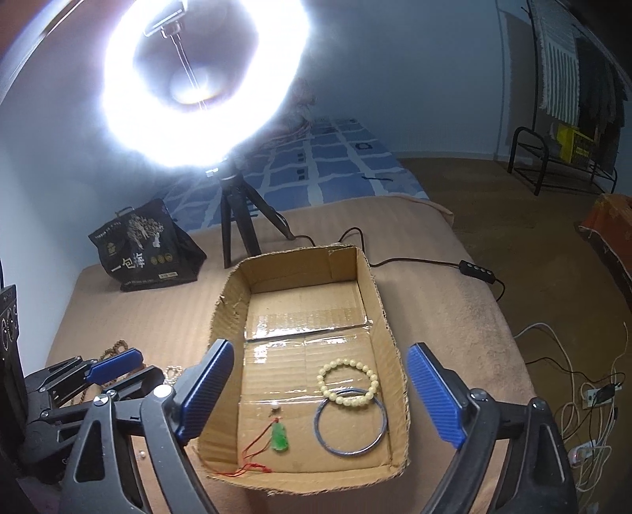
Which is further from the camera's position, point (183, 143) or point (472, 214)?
point (472, 214)

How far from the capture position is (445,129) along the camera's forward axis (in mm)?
1293

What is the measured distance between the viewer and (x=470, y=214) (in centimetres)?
94.6

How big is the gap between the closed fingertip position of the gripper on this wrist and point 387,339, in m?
0.110

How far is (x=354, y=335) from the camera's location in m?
0.278

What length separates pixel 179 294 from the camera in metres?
0.382

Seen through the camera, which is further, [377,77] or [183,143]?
[377,77]

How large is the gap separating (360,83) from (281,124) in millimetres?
714

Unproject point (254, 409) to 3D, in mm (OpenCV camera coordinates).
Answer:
(-69, 146, 228)

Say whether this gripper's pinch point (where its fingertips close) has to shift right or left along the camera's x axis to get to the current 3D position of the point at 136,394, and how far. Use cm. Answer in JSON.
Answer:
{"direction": "left", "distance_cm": 12.7}

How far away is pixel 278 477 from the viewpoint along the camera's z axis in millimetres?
164

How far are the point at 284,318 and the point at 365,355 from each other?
113 millimetres

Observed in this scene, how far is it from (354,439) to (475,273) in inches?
11.40

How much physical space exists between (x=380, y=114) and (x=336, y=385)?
1.575m

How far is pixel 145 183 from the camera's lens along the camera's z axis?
0.826 metres

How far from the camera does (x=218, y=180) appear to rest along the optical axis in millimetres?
281

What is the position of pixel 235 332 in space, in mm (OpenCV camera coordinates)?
(-102, 71, 279)

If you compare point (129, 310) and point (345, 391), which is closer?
point (345, 391)

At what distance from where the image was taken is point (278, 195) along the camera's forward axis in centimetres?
59.4

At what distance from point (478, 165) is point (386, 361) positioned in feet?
5.855

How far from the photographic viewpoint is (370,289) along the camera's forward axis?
26.4cm

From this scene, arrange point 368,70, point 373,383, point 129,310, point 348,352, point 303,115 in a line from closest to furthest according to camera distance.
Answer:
point 373,383, point 348,352, point 129,310, point 303,115, point 368,70

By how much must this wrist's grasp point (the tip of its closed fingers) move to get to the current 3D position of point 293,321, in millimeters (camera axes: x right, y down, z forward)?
(-33, 23, 172)

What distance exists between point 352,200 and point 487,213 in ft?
2.905

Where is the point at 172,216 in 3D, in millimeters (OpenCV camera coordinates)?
(-456, -181, 641)

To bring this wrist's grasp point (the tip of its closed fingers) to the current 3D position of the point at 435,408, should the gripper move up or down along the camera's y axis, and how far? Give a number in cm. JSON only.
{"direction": "down", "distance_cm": 1.8}

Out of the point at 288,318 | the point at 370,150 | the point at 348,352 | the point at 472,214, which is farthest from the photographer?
the point at 472,214
